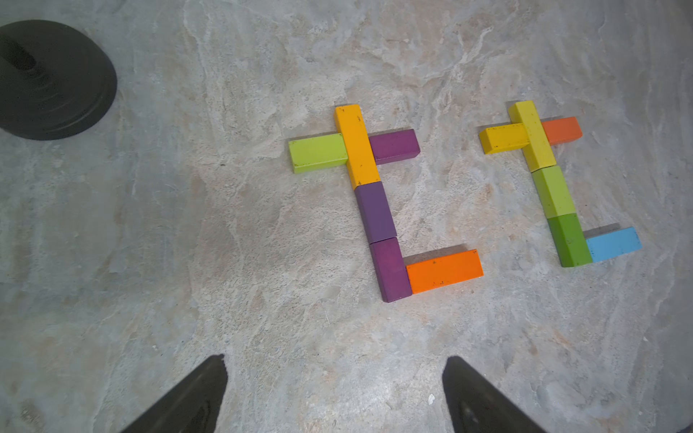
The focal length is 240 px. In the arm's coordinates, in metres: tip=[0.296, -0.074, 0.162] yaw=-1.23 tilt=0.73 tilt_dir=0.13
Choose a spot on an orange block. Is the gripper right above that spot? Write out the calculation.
Orange block: pixel (448, 269)
Where the gripper would land: (309, 321)
Offset right in the picture ≈ 0.145 m
Offset up in the picture ≈ 0.046 m
Picture right, in the arm's axes = (cos(yaw), sin(yaw)) = (cos(-1.23), sin(-1.23)) = (0.334, -0.942)
Picture up, in the arm's axes = (-sin(yaw), cos(yaw)) = (0.942, 0.334)
Move = offset right * picture right + offset up * picture up = 0.145 * (0.334, -0.942) + 0.046 * (0.942, 0.334) = (0.092, -0.121) m
Goal = tip + move = (0.296, -0.074) + (0.092, -0.121) = (0.388, -0.195) m
Distance to move = sqrt(0.092^2 + (-0.121)^2) = 0.152 m
Lined up (within 0.02 m)? 0.152 >= 0.02, so no
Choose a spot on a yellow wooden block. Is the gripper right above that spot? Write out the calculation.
Yellow wooden block: pixel (506, 137)
Where the gripper would land: (309, 321)
Offset right in the picture ≈ 0.242 m
Offset up in the picture ≈ 0.201 m
Picture right, in the arm's axes = (cos(yaw), sin(yaw)) = (cos(-1.23), sin(-1.23)) = (0.334, -0.942)
Picture up, in the arm's axes = (-sin(yaw), cos(yaw)) = (0.942, 0.334)
Move = offset right * picture right + offset up * picture up = 0.242 * (0.334, -0.942) + 0.201 * (0.942, 0.334) = (0.270, -0.161) m
Goal = tip + move = (0.296, -0.074) + (0.270, -0.161) = (0.566, -0.235) m
Distance to move = sqrt(0.270^2 + (-0.161)^2) = 0.314 m
Lined up (within 0.02 m)? 0.314 >= 0.02, so no
